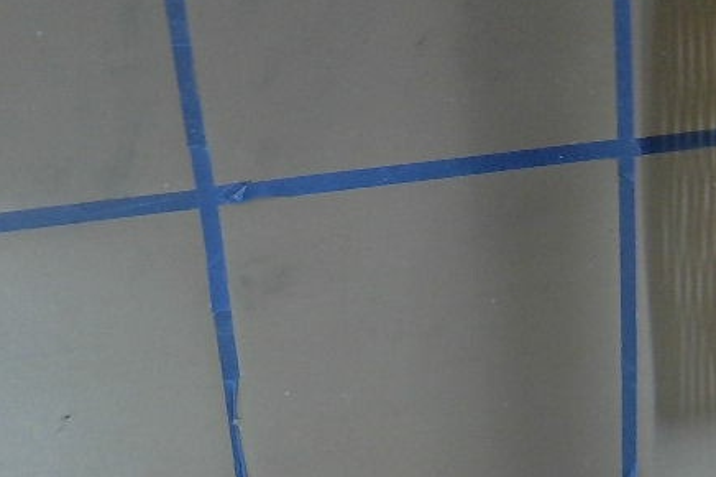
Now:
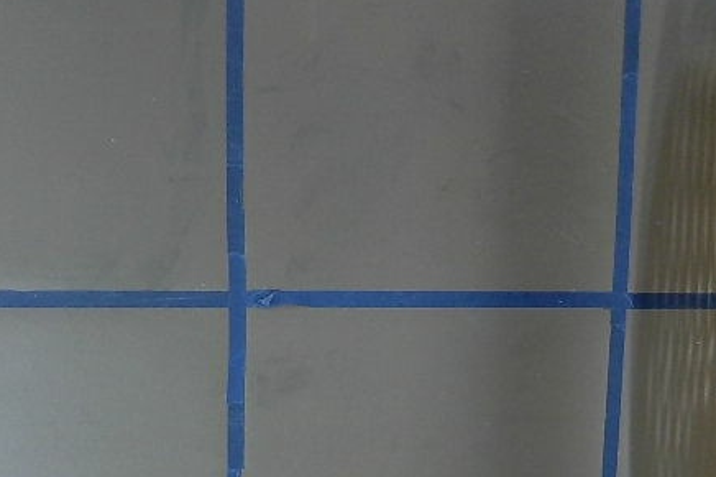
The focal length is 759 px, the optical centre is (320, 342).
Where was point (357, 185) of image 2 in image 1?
[322, 51]
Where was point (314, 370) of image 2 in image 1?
[301, 265]
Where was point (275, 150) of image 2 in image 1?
[224, 22]
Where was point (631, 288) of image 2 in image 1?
[638, 133]
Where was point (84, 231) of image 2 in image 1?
[27, 141]
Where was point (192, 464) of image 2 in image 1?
[185, 381]
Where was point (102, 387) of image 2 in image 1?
[76, 311]
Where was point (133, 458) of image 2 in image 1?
[121, 381]
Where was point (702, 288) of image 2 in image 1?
[715, 123]
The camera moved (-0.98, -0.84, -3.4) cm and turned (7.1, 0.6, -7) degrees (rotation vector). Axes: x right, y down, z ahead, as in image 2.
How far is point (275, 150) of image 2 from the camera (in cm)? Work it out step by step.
Same point in image 1: (224, 22)
Lens distortion: small
With the camera's turn undone = (224, 22) rotated by (-7.1, -0.6, 7) degrees = (253, 118)
Disparity in y = 118 - 150 = -32 px
Pixels from centre = 118 - 342 = -224 px
Depth = (focal length * move down - pixels from centre * move ahead) / disparity = (759 * (-0.84) - (-224) * (-3.4)) / (-32) = (-637.56 - 761.6) / (-32) = -1399.16 / (-32) = 43.7 cm
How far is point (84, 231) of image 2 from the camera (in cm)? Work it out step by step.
Same point in image 1: (27, 141)
Lens distortion: small
With the camera's turn undone = (27, 141) rotated by (-7.1, -0.6, 7) degrees = (46, 205)
Disparity in x = 46 - 84 = -38 px
Pixels from centre = 46 - 320 = -274 px
Depth = (focal length * move right - pixels from centre * move ahead) / disparity = (759 * (-0.98) - (-274) * (-3.4)) / (-38) = (-743.82 - 931.6) / (-38) = -1675.42 / (-38) = 44.1 cm
